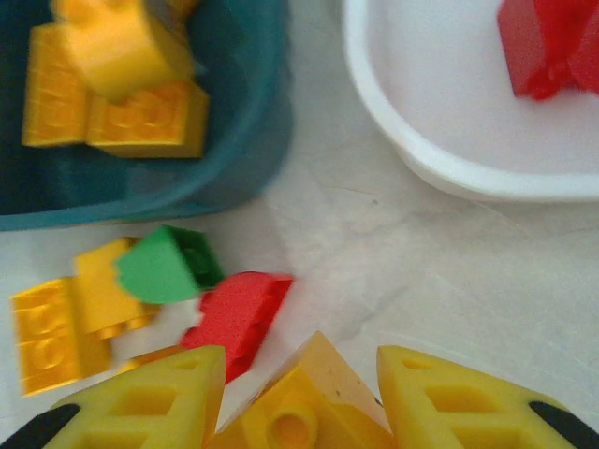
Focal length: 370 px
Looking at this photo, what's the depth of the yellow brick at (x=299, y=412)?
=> Around 7.0 centimeters.
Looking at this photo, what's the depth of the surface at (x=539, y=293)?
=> Around 13.8 centimeters.
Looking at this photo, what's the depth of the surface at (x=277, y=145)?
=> Around 14.6 centimeters.
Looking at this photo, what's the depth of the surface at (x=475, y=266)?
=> Around 14.5 centimeters.
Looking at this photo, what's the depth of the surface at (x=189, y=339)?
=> Around 14.0 centimeters.
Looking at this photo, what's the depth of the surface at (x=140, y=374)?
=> Around 7.4 centimeters.
